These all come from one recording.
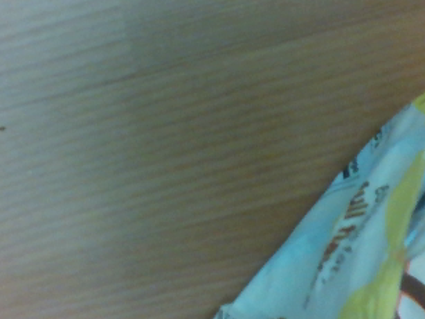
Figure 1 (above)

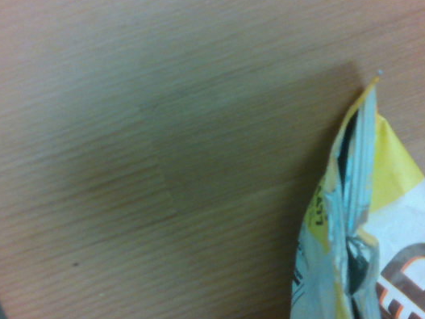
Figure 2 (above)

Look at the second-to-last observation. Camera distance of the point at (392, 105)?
0.227 metres
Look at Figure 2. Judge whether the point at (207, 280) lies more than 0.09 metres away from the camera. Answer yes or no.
yes
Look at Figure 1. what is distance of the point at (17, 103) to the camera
0.223 metres
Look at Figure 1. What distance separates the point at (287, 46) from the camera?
0.222 metres
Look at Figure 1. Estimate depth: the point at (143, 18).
0.219 metres
